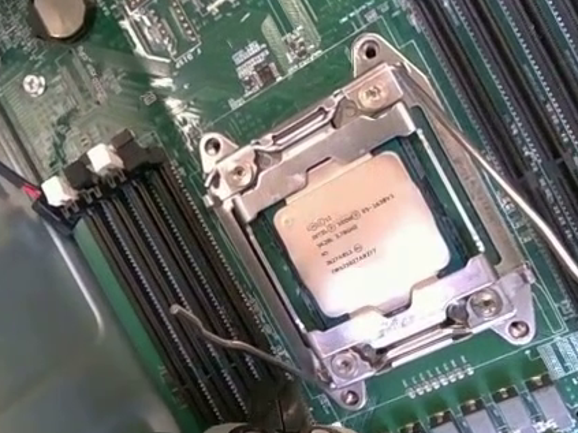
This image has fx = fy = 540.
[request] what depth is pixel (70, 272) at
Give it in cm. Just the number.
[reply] 18.3
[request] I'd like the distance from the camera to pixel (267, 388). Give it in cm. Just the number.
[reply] 14.1
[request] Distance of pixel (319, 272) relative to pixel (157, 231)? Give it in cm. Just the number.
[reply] 5.6
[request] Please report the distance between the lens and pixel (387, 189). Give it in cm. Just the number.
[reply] 16.1
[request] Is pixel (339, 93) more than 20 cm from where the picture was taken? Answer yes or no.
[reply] No
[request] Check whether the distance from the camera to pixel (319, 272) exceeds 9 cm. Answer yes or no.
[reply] Yes
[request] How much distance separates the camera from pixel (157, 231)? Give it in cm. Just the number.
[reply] 18.0
